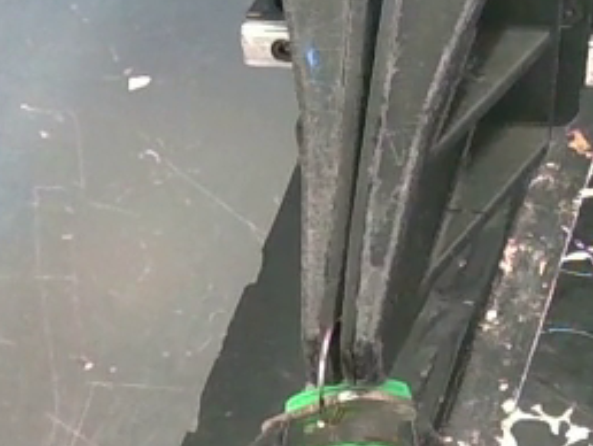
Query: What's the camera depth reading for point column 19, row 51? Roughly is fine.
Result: 609 mm
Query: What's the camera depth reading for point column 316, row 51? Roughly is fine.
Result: 146 mm
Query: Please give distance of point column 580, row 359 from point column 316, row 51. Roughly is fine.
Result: 289 mm
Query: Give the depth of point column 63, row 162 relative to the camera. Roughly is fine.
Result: 555 mm
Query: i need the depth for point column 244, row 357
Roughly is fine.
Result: 453 mm
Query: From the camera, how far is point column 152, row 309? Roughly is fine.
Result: 486 mm
